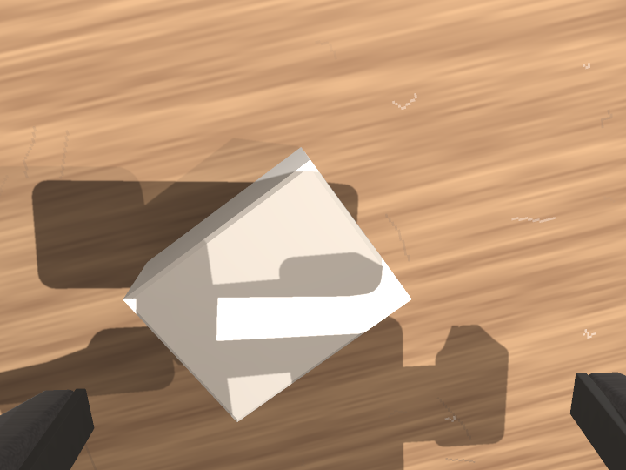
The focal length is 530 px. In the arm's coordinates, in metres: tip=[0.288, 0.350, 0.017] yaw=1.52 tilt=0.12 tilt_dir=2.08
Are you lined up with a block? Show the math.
Block: pixel (266, 287)
Spot straight below the gripper: (315, 339)
Offset right in the image ≈ -0.010 m
Offset up in the image ≈ 0.014 m
Image right, in the arm's axes = (cos(yaw), sin(yaw)) = (cos(1.52), sin(1.52)) = (0.051, 0.999)
Image up, in the arm's axes = (-sin(yaw), cos(yaw)) = (-0.999, 0.051)
Move = offset right * image right + offset up * image up = -0.010 * (0.051, 0.999) + 0.014 * (-0.999, 0.051) = (-0.014, -0.009) m
Target = tip + move = (0.288, 0.350) + (-0.014, -0.009) = (0.274, 0.341) m
Length of the move = sqrt((-0.014)^2 + (-0.009)^2) = 0.017 m
Lined up (within 0.02 m)? 0.017 < 0.02, so yes
